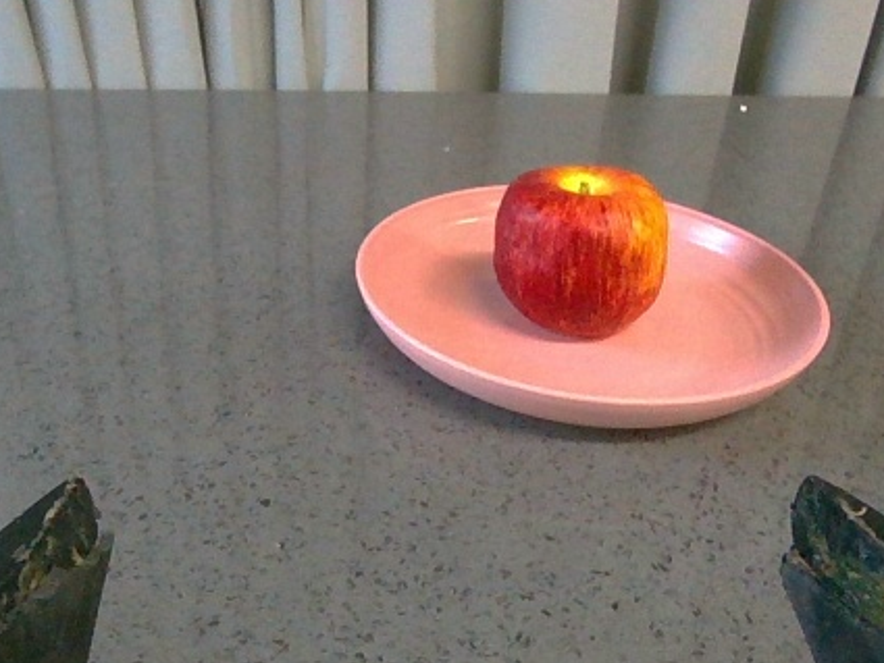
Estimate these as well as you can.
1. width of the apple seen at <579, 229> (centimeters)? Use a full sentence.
The width of the apple seen at <579, 229> is 6.6 cm.
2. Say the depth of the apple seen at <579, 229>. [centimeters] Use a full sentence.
In this image, the depth of the apple seen at <579, 229> is roughly 31.5 cm.
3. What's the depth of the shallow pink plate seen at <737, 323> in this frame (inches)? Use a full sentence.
The camera is separated from the shallow pink plate seen at <737, 323> by 13.9 in.
